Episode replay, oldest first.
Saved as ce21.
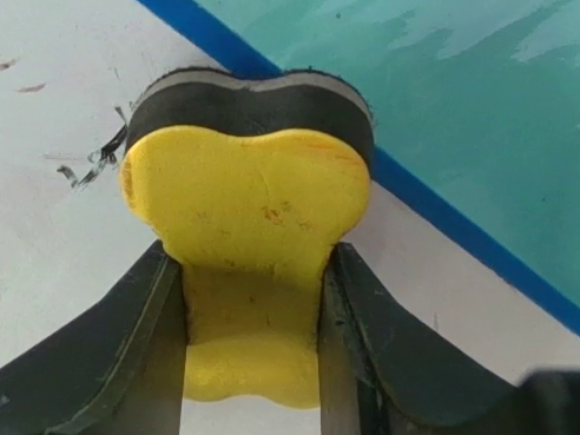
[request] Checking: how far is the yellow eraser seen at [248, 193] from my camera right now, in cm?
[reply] 11.4
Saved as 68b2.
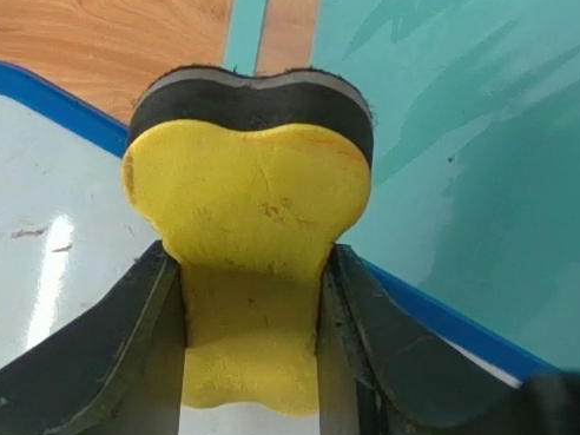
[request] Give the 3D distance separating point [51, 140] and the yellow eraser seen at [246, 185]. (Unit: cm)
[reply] 11.1
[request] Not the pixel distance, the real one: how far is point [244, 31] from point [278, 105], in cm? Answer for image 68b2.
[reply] 23.5
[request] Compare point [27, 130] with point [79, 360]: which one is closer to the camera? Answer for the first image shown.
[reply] point [79, 360]
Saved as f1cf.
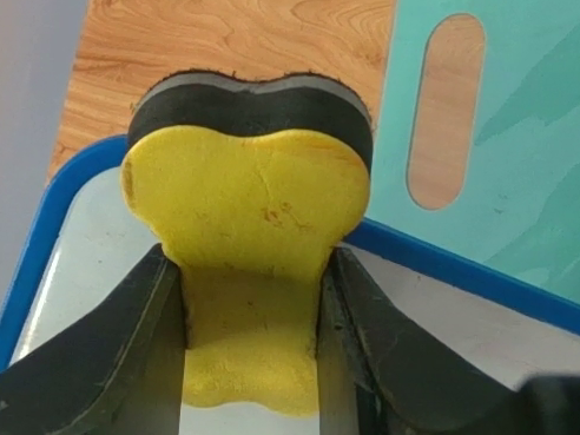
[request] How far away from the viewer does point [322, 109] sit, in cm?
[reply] 11.4
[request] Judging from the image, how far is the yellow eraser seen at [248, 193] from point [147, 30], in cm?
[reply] 42.6
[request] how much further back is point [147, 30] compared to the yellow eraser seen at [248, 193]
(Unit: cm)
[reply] 39.7
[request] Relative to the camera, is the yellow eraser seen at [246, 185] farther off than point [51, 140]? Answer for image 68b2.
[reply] No
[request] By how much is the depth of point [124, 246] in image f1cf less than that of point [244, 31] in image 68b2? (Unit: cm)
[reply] 17.6
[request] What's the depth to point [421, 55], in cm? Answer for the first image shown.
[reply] 25.6
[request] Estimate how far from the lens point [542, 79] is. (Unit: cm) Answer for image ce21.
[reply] 24.0
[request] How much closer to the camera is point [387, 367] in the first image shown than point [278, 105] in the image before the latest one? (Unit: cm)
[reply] 2.7
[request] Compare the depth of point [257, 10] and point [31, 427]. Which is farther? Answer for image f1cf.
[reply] point [257, 10]
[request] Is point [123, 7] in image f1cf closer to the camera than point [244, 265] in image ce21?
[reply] No
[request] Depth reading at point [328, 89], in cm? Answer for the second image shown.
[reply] 11.8
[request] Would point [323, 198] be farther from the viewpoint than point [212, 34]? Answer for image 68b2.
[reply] No
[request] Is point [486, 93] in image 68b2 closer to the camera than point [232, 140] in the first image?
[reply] No
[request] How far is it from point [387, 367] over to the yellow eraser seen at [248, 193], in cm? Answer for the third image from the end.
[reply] 3.8
